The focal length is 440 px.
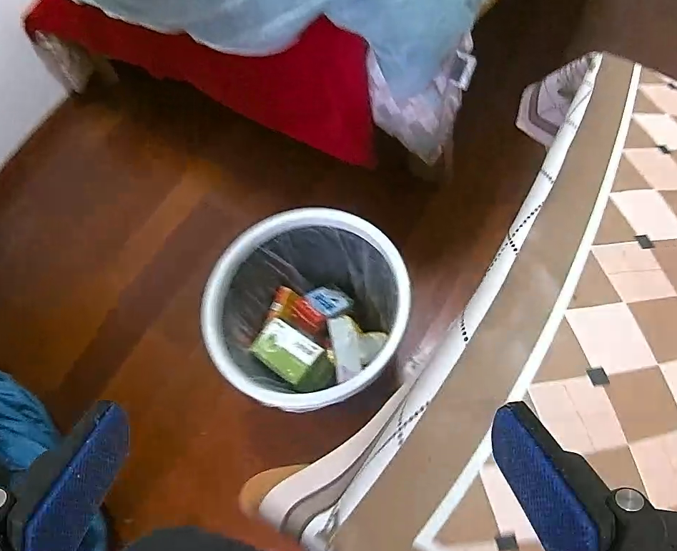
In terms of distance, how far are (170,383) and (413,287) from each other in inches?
19.77

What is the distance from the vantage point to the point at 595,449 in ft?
0.744

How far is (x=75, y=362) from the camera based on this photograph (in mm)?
872

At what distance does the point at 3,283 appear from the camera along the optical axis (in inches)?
42.19

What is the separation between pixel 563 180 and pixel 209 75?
2.854 feet

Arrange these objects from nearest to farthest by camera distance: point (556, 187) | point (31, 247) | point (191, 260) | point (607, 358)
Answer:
point (607, 358)
point (556, 187)
point (191, 260)
point (31, 247)

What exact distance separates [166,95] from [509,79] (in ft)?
3.528

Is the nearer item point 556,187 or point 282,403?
point 556,187

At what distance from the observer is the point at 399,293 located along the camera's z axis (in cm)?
49.4

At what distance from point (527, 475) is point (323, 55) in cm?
70.7

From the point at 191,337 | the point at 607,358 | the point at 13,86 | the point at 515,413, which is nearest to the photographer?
the point at 515,413

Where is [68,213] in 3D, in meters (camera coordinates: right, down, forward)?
(-0.806, -0.189, 1.140)

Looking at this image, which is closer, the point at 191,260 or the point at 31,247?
the point at 191,260

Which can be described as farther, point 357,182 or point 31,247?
point 31,247

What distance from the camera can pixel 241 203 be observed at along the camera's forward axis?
0.992 metres

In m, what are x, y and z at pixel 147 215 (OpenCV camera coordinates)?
(-0.486, -0.154, 1.048)

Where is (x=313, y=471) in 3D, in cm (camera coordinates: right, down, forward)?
(-1.7, 14.1, 29.5)

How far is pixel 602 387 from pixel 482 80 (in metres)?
1.010

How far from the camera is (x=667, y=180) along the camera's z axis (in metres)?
0.305

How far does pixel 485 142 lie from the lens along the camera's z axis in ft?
3.068

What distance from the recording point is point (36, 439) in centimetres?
63.1

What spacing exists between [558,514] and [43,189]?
5.270 feet

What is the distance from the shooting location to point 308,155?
102.1 centimetres
